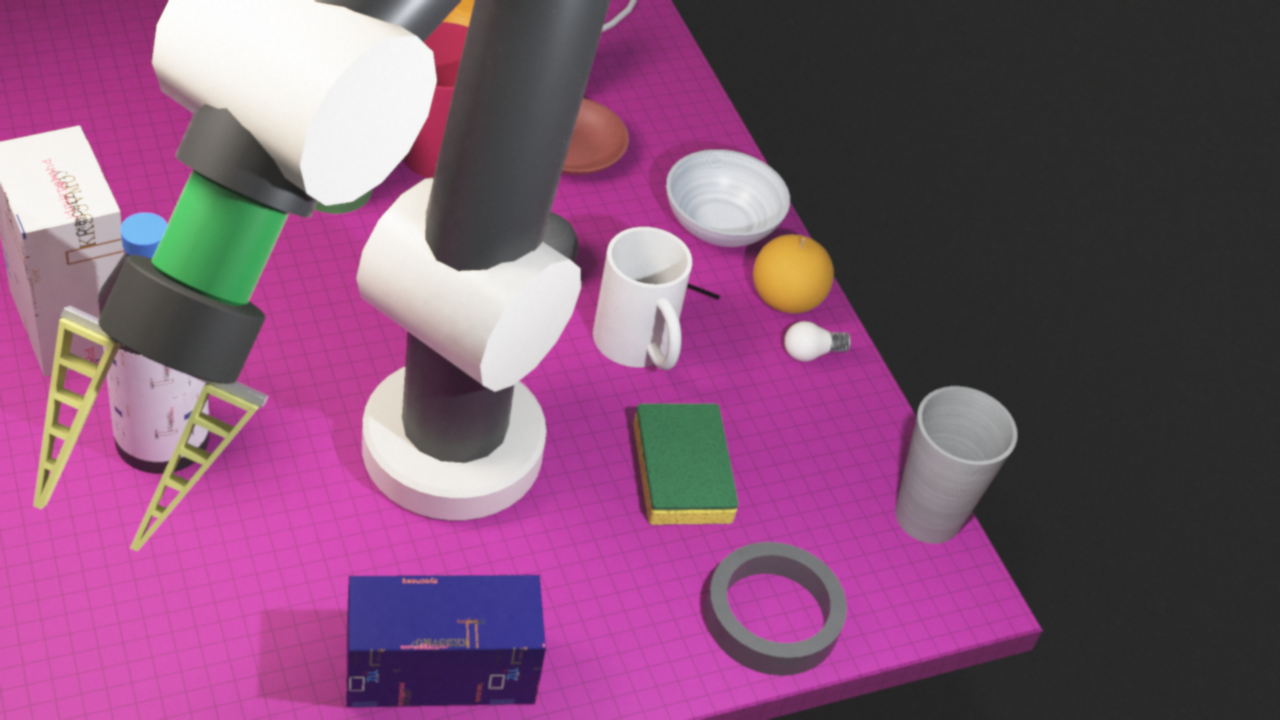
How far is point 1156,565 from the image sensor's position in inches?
99.11

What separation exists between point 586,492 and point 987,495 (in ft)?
4.346

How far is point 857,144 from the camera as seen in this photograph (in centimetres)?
304.6

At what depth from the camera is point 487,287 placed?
1167 mm

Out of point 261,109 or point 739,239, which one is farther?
point 739,239

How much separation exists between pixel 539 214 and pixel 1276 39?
2.668 metres

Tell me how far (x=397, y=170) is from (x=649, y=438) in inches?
14.61

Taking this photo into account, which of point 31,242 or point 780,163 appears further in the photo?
point 780,163

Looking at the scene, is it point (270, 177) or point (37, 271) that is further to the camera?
point (37, 271)

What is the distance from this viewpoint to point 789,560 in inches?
51.62

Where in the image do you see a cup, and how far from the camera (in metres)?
(944, 477), 1.299 metres

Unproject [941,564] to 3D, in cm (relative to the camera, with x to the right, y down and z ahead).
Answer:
(22.9, 15.5, 135.6)

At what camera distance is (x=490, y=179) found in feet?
3.702

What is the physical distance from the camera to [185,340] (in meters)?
0.959

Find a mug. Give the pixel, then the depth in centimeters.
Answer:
[638, 308], 139.7 centimeters

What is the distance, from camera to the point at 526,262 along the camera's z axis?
3.858 feet

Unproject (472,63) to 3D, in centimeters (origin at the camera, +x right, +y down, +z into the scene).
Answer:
(-10.3, -18.2, 109.7)

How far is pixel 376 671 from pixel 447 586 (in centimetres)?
7.2

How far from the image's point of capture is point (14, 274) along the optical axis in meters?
1.349
